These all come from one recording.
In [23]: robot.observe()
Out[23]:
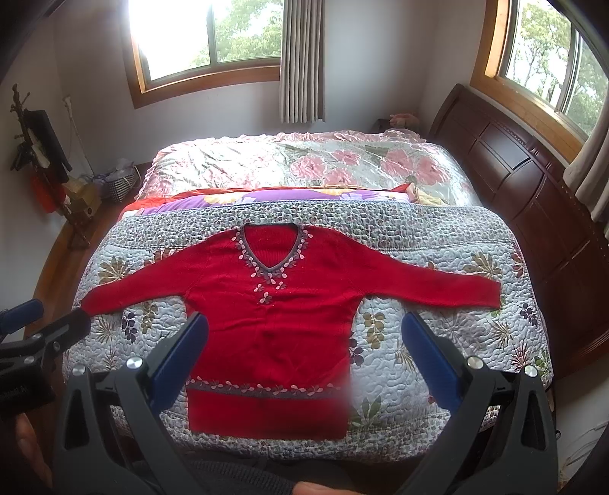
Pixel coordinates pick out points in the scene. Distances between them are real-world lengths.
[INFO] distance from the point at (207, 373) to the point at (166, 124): 2.26 metres
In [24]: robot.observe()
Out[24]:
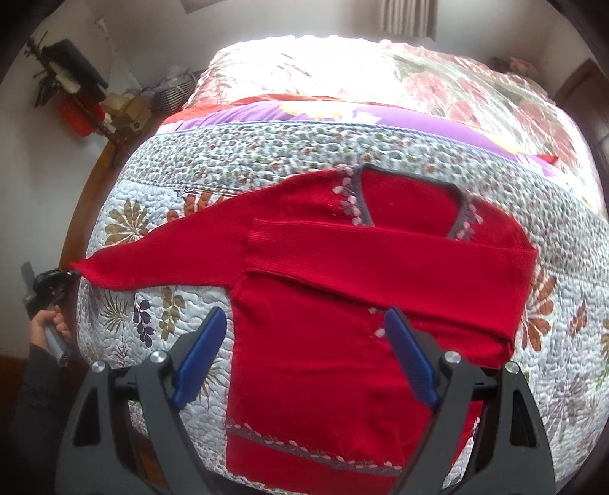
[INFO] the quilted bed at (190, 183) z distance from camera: 0.40 metres
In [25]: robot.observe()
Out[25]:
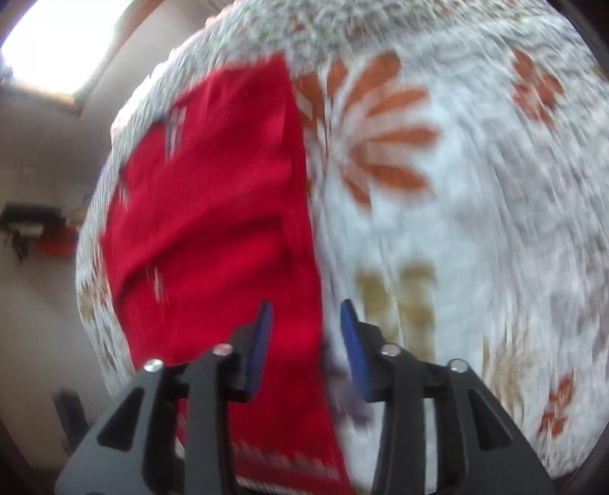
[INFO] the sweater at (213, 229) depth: 0.20 metres
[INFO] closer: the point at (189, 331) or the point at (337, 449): the point at (337, 449)
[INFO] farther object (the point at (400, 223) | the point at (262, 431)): the point at (262, 431)
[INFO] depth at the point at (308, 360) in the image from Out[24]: 0.30 metres
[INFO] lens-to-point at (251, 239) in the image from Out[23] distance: 0.65 metres
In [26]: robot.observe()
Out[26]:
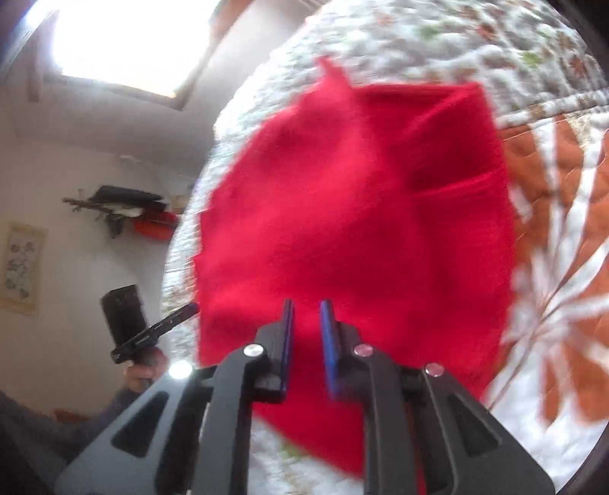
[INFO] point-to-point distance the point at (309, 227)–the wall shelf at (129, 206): 2.20 metres
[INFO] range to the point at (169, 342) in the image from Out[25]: 0.25 metres
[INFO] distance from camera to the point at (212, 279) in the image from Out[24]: 0.34 metres
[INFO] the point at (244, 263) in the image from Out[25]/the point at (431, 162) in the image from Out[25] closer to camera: the point at (431, 162) in the image from Out[25]
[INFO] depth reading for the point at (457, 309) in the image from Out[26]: 0.08 metres
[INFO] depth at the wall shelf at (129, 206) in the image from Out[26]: 1.62 metres
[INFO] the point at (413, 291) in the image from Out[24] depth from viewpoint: 0.29 metres
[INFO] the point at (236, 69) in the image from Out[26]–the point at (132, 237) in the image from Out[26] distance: 1.83 metres
